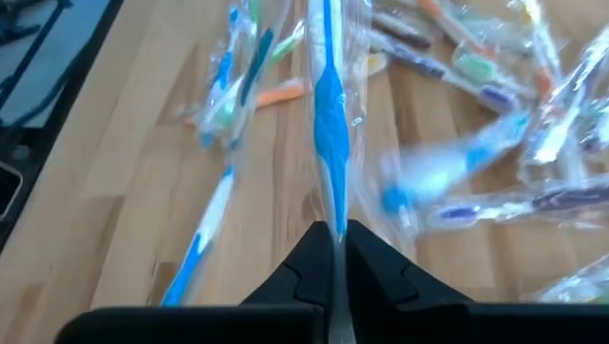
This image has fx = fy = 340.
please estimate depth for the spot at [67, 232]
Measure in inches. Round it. 10 in
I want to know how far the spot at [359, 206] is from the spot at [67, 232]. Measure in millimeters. 223 mm
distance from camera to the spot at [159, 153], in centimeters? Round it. 28 cm
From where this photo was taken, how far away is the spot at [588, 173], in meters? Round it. 0.21 m
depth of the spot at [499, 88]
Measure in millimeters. 254 mm
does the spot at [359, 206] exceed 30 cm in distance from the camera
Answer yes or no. no
